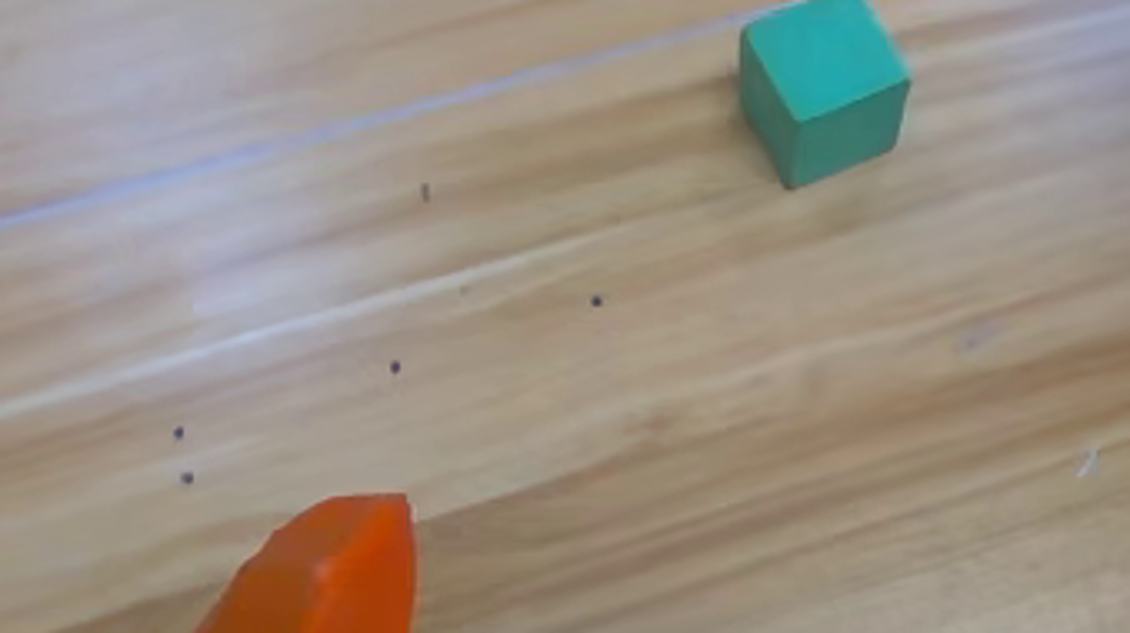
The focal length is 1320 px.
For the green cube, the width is 2.0 inches.
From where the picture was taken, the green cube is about 15.9 inches away.
